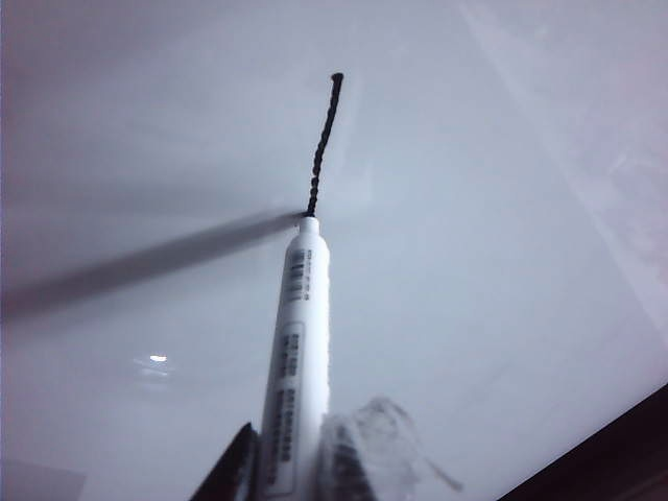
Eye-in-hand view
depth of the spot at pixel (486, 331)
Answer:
214 mm
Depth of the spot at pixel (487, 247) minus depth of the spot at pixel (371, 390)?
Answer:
-71 mm
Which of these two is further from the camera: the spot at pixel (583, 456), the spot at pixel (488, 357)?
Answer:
the spot at pixel (583, 456)
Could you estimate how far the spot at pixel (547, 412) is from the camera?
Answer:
261 mm
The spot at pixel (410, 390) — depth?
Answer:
251 mm
